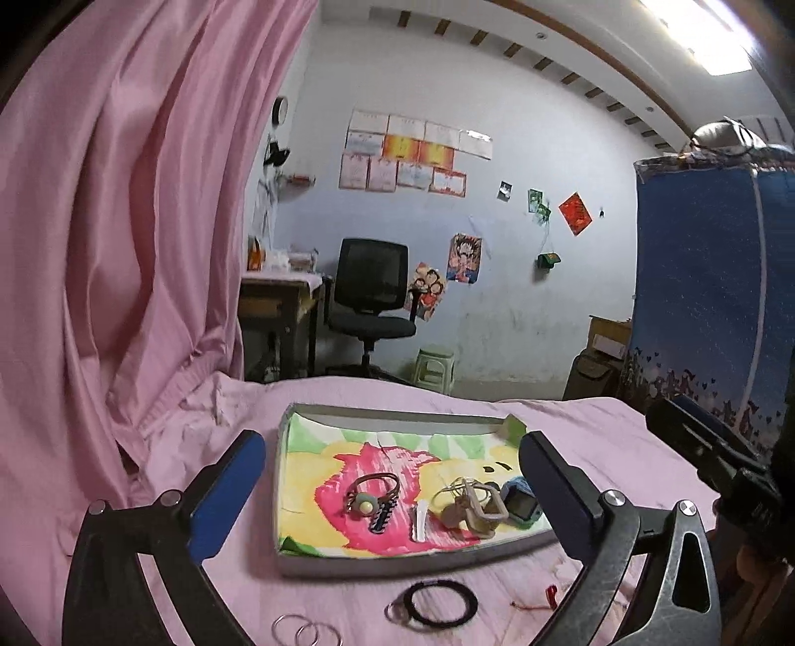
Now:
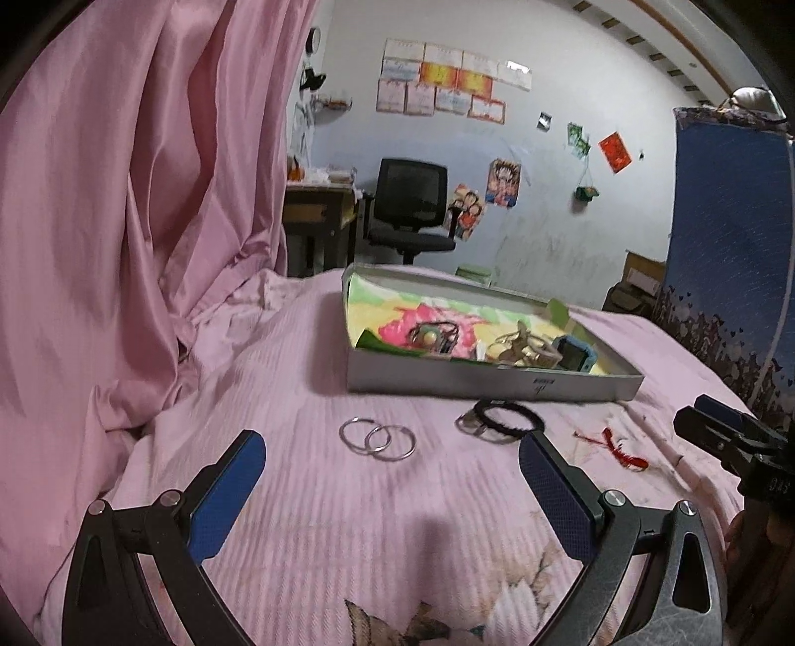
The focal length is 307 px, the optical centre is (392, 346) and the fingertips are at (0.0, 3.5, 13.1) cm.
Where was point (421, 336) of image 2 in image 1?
[357, 505]
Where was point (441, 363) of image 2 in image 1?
[367, 561]
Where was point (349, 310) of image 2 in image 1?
[286, 467]
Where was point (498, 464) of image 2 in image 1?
out of view
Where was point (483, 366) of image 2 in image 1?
[415, 558]
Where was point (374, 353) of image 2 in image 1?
[298, 557]
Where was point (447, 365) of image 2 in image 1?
[375, 562]
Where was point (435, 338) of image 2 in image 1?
[371, 508]
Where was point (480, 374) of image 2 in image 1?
[413, 562]
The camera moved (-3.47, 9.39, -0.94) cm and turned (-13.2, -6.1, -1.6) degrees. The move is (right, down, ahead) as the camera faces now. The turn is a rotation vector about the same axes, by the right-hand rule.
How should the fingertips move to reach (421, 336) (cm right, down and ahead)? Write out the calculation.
In image 1: (357, 505)
Lens distortion: too large to triangulate
Depth ≈ 29.6 cm
Right of the camera = (x - centre x) · depth / focal length = (421 - 392) · 29.6 / 307 = 2.8 cm
Down from the camera = (y - centre y) · depth / focal length = (336 - 346) · 29.6 / 307 = -1.0 cm
From the fingertips = (right, down, depth) - fingertips = (2.8, -1.0, 29.6) - (0.0, 3.5, 13.1) = (2.8, -4.5, 16.5) cm
Is that point where the fingertips would close? no
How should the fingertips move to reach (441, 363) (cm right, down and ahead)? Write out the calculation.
In image 1: (367, 561)
Lens distortion: too large to triangulate
Depth ≈ 21.5 cm
Right of the camera = (x - centre x) · depth / focal length = (441 - 392) · 21.5 / 307 = 3.4 cm
Down from the camera = (y - centre y) · depth / focal length = (363 - 346) · 21.5 / 307 = 1.2 cm
From the fingertips = (right, down, depth) - fingertips = (3.4, 1.2, 21.5) - (0.0, 3.5, 13.1) = (3.4, -2.3, 8.4) cm
Is that point where the fingertips would close? no
